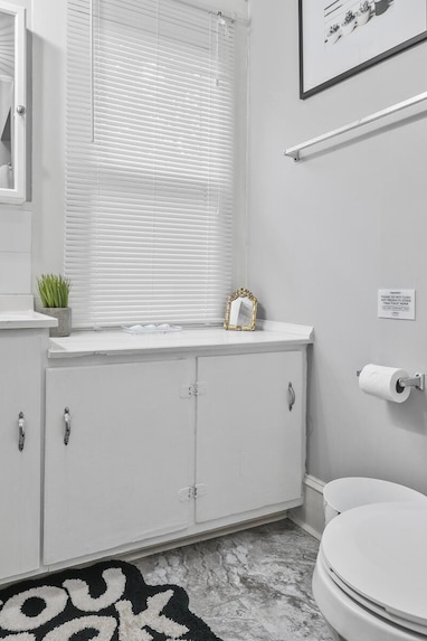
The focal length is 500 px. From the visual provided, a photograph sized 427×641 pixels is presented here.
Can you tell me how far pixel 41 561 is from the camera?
1613 mm

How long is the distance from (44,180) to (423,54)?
4.76 feet

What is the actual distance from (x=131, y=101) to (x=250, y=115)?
626 millimetres

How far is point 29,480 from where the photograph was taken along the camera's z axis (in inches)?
61.8

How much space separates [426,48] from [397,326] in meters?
0.89

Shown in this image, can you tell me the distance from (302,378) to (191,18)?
68.5 inches

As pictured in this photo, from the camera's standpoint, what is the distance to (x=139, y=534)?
69.6 inches

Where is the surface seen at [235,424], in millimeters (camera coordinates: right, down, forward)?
(78, 386, 1935)

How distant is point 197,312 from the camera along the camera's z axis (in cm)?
242

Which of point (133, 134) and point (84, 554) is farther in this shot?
point (133, 134)

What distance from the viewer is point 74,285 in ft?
6.89

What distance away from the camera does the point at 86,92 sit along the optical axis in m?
2.06

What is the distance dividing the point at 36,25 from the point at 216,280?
53.0 inches

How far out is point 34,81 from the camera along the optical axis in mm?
1949

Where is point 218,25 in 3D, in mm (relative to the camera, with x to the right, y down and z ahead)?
(22, -1443, 2370)

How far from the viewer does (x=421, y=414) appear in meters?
1.64

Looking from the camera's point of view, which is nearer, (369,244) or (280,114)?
(369,244)

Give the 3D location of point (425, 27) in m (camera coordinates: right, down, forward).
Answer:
(0.66, -0.92, 1.55)

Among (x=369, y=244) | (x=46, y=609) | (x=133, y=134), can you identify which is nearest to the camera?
(x=46, y=609)

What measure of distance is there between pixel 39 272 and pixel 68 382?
61 centimetres

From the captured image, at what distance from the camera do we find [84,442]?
1.65 meters

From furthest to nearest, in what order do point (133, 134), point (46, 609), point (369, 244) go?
point (133, 134) > point (369, 244) > point (46, 609)

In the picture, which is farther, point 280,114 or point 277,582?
point 280,114
